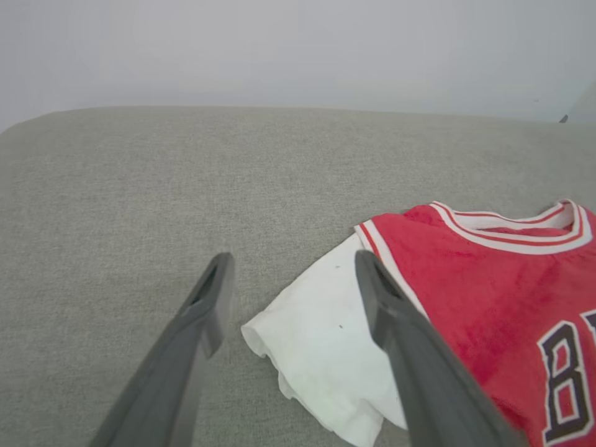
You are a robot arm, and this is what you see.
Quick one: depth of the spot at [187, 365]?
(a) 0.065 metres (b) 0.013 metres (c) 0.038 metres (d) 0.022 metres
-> a
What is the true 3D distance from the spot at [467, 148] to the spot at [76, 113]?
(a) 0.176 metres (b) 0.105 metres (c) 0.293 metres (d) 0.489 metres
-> d
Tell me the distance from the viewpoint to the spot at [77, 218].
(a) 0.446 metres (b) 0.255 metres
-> b
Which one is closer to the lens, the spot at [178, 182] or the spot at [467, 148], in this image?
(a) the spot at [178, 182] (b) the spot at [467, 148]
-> a
